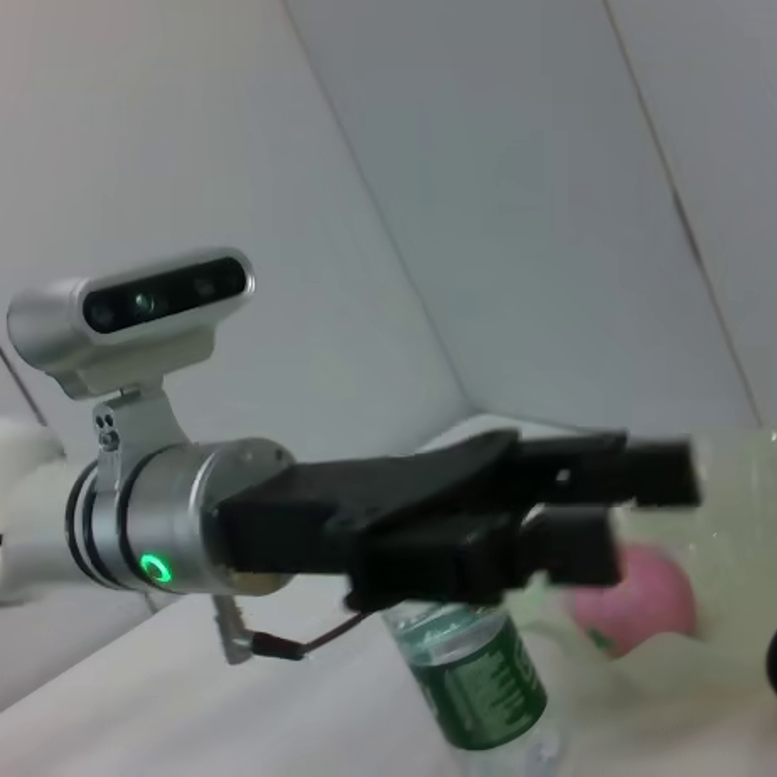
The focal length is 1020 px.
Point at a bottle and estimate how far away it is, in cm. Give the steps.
Pixel: (476, 685)
Edge pixels: (432, 712), (532, 662)
Span in the image = √((532 - 432)² + (712 - 662)²) = 112 px
Physical span ≈ 5.7 cm
Distance from the camera = focal length · physical span / span in the image = 1020 · 5.7 / 112 = 51.9 cm
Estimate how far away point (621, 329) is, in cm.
76.2
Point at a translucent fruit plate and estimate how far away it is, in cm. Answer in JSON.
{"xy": [762, 476], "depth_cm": 62.4}
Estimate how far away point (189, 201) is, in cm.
93.9
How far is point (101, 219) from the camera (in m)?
0.910
